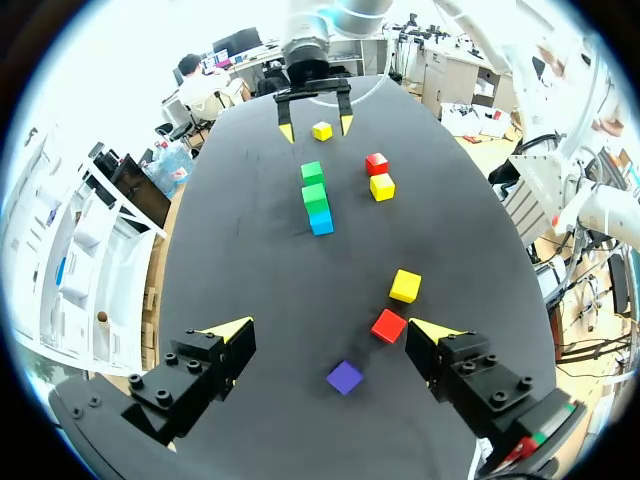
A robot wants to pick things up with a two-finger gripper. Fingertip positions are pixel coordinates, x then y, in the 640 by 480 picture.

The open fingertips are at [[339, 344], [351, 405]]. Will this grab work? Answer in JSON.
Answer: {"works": true}

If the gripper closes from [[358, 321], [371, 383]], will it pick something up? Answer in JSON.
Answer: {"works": false, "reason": "slips"}

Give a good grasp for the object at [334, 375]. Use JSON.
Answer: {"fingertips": [[330, 361], [361, 389]]}

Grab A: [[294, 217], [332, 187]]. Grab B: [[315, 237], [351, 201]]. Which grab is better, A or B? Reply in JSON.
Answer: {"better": "A", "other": "slips"}

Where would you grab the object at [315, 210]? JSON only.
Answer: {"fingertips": [[301, 215], [335, 207]]}

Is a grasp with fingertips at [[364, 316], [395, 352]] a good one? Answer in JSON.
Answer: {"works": true}

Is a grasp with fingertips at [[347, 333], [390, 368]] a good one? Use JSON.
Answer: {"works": false, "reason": "misses"}

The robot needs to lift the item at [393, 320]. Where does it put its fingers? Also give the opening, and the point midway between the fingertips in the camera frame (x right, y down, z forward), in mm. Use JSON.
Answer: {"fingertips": [[369, 316], [404, 338]], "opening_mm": 53, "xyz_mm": [70, 102, 238]}

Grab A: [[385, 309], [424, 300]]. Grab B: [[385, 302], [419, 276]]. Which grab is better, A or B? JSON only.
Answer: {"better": "B", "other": "slips"}

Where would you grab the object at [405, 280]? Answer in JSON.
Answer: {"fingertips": [[384, 282], [421, 295]]}

